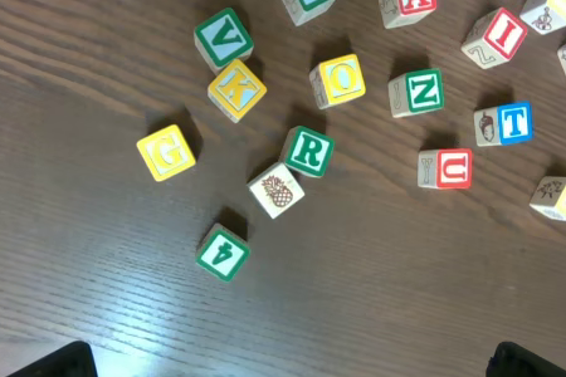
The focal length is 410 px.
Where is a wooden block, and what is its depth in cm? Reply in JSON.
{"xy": [496, 37], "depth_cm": 31.2}
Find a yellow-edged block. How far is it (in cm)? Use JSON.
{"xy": [237, 91], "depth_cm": 28.1}
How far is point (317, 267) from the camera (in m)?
0.340
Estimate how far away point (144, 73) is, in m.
0.296
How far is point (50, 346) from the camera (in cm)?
30.8
